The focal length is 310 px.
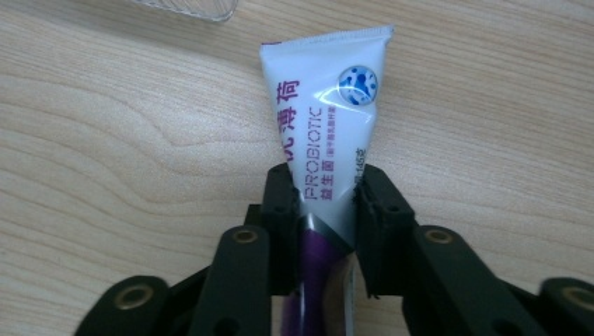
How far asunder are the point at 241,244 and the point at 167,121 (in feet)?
0.26

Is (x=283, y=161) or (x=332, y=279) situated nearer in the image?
(x=332, y=279)

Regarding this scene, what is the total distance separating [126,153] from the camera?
125mm

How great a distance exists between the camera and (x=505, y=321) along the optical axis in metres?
0.05

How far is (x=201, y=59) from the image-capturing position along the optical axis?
128 mm

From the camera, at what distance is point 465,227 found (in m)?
0.12

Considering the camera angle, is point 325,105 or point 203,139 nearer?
point 325,105

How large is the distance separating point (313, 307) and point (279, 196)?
3.0 centimetres

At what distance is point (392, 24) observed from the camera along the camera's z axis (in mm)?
126

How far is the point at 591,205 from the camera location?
117mm

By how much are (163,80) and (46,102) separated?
51 millimetres

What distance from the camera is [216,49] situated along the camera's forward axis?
12.8 cm

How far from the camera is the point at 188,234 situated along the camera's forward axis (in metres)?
0.12

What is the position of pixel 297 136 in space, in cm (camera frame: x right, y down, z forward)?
(0.0, -0.8, 8.2)

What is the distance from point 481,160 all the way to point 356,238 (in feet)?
0.22

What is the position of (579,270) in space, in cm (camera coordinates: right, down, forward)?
(10.7, 3.9, 11.5)
